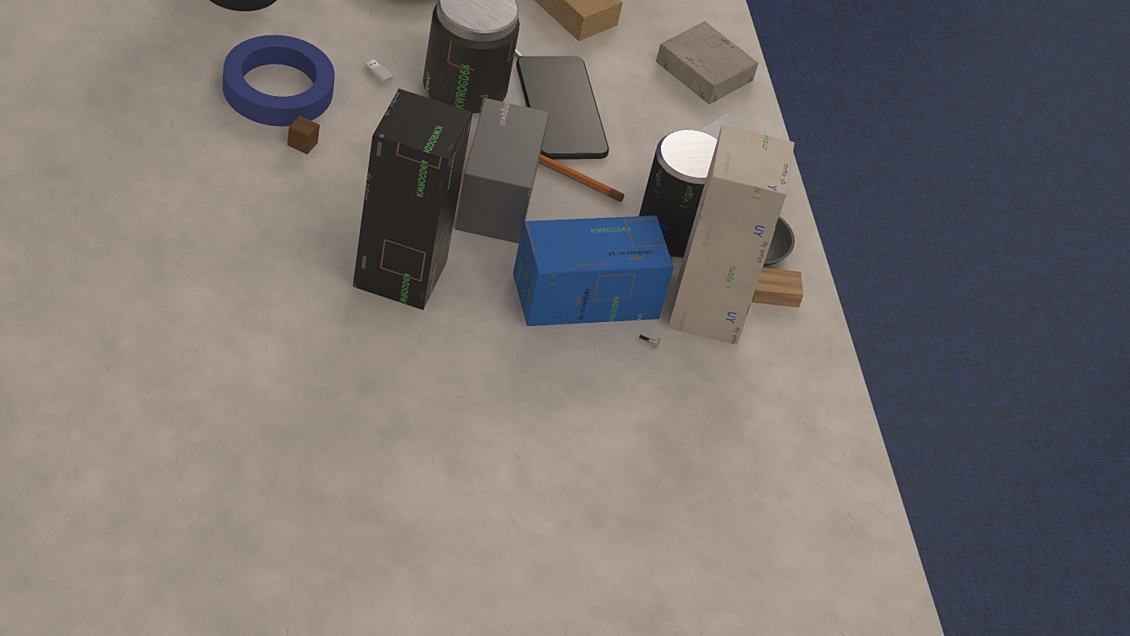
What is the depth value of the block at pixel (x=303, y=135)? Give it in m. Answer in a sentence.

The z-distance from the camera to the block at pixel (x=303, y=135) is 2.16 m.

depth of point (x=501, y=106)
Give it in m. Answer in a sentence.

Along the camera's viewing axis, point (x=501, y=106) is 2.15 m out.

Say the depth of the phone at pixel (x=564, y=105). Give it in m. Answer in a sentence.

In camera coordinates, the phone at pixel (x=564, y=105) has a depth of 2.27 m.

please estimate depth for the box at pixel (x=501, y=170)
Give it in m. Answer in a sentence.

The distance between the lens and the box at pixel (x=501, y=170) is 2.09 m.

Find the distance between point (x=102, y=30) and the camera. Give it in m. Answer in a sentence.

From where the picture was taken, point (x=102, y=30) is about 2.25 m away.

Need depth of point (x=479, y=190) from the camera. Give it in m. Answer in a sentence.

The camera depth at point (x=479, y=190) is 2.09 m.

